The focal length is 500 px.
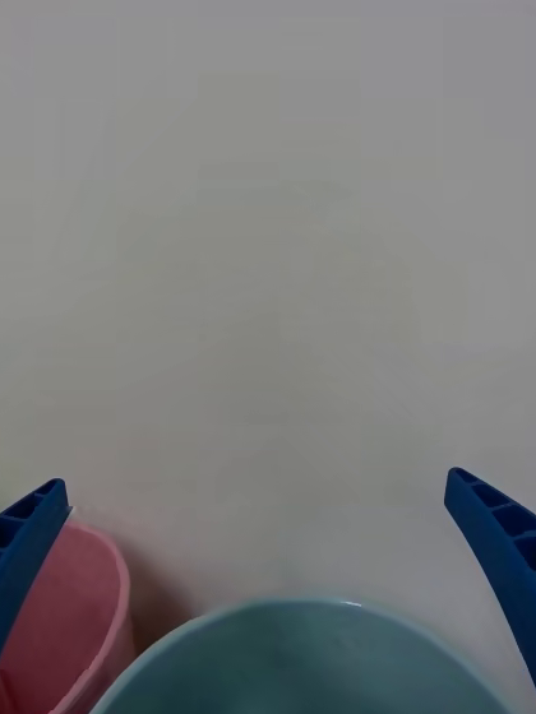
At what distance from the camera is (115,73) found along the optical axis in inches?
8.57

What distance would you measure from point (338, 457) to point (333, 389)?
32mm

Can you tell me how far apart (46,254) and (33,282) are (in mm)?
20

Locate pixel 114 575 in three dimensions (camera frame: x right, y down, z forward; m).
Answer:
(-0.084, 0.120, 0.273)

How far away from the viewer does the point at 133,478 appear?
0.284 m

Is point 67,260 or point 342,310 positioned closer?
point 342,310

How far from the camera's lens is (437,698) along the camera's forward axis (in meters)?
0.203

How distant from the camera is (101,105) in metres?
0.222

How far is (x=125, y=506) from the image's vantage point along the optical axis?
295 millimetres

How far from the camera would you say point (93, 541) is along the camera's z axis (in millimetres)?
289

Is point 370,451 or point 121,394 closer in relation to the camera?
point 370,451

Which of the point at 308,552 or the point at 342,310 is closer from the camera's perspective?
the point at 342,310

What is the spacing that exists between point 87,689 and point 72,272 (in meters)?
0.189

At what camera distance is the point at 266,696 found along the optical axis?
0.763 feet

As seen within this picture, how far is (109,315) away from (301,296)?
104mm

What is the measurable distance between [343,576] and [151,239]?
18.6cm

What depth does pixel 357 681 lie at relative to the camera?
224mm

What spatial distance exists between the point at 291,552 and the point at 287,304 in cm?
12.8

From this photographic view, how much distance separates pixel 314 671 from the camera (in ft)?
0.752

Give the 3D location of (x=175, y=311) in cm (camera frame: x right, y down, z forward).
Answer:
(-4.4, -2.1, 23.6)

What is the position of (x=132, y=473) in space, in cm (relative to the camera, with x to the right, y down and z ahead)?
(-7.7, 6.6, 28.3)
